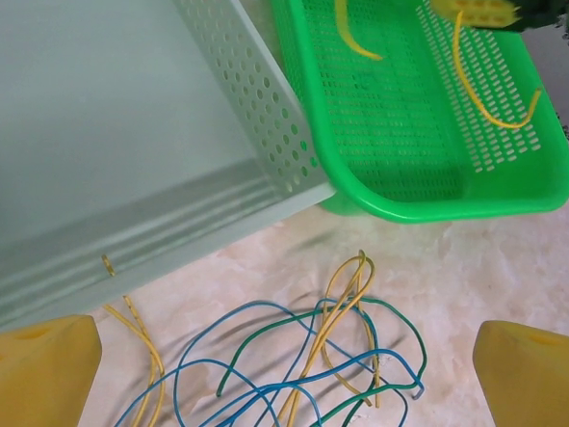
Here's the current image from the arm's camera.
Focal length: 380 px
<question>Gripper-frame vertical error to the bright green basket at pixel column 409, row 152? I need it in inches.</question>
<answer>2.5 in down</answer>
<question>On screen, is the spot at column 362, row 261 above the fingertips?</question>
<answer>yes</answer>
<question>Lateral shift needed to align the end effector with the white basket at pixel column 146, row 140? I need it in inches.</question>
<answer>4.6 in left</answer>
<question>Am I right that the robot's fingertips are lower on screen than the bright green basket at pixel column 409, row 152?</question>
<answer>yes</answer>
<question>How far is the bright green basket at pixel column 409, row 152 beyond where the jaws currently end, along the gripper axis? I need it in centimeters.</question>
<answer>32.1 cm</answer>
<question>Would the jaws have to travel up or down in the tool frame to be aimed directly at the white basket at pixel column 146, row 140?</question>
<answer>down</answer>
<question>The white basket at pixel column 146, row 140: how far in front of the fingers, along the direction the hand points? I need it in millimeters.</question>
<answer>232 mm</answer>
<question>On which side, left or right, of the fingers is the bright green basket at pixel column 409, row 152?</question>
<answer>right</answer>
